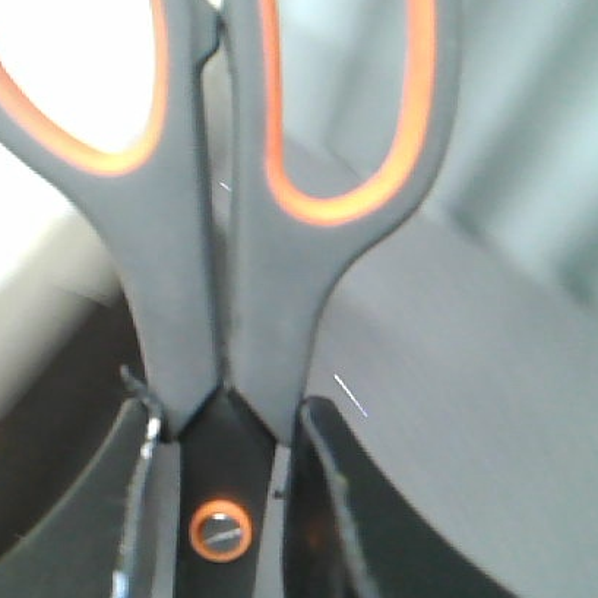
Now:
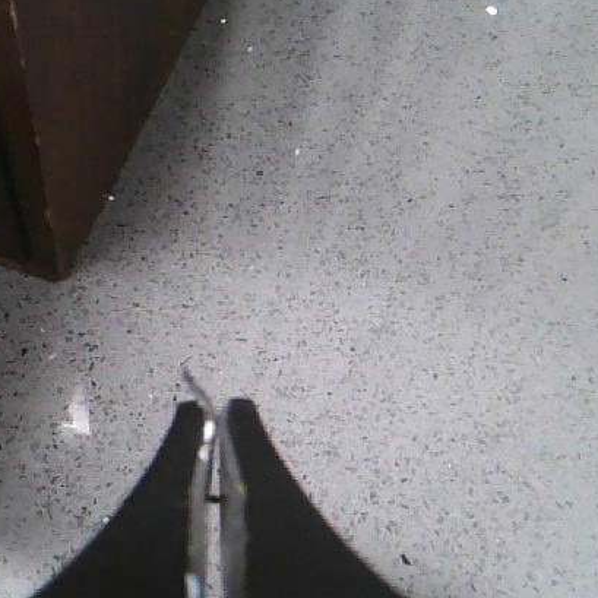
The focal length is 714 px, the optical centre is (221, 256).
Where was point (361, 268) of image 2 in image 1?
out of view
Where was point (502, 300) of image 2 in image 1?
out of view
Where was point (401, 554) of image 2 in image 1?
out of view
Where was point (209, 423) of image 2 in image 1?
on the gripper
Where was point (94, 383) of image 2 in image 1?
out of view
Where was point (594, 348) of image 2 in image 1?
out of view
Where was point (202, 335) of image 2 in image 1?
out of view
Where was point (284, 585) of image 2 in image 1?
on the gripper
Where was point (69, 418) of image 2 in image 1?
out of view
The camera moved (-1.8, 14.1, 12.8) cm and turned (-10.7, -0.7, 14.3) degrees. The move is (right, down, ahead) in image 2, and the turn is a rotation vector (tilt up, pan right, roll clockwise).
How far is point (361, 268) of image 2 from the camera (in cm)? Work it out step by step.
Same point in image 1: out of view, so can't triangulate
Depth by eye: about 32.3 cm
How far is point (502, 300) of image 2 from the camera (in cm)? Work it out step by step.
Same point in image 1: out of view, so can't triangulate
Depth by eye: about 32.0 cm
